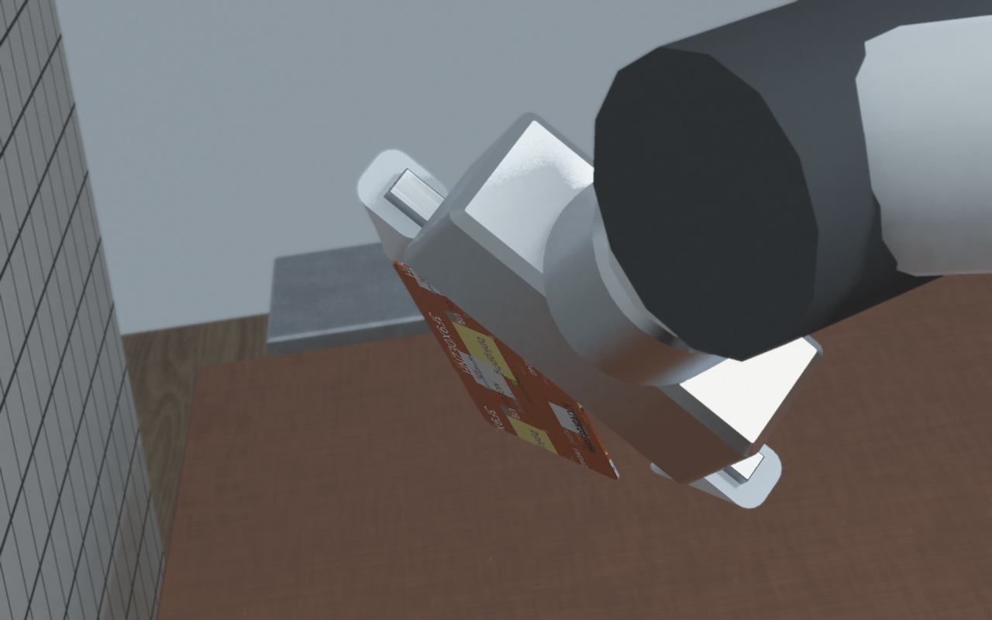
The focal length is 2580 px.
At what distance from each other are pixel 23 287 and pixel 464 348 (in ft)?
2.00

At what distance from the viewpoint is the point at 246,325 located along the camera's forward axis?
15.554 ft

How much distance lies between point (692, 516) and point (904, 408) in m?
0.17

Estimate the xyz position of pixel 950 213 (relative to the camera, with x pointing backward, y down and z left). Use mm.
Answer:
(-501, -19, -88)

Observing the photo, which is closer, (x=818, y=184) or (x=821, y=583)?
(x=818, y=184)

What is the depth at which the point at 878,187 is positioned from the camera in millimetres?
508

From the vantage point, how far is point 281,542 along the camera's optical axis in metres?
1.38

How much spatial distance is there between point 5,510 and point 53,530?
0.12 metres

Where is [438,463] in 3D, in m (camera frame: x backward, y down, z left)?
(-1.453, 0.087, 0.033)

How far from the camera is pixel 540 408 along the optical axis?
0.78 metres

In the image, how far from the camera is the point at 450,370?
5.245 ft

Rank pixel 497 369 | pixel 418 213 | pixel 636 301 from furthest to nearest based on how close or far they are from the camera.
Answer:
pixel 497 369, pixel 418 213, pixel 636 301

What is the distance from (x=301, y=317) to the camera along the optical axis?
3.09m

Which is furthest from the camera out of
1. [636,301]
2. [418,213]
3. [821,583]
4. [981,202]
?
[821,583]

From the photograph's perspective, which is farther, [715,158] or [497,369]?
[497,369]

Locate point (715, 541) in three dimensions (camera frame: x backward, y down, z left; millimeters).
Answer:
(-1301, 117, -111)

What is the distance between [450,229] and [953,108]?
0.19m

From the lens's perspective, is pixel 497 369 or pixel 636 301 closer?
pixel 636 301

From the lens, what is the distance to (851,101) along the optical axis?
511 mm

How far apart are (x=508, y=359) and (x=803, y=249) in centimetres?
26.0

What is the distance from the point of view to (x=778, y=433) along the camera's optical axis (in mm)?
1425

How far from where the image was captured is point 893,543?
4.163 ft
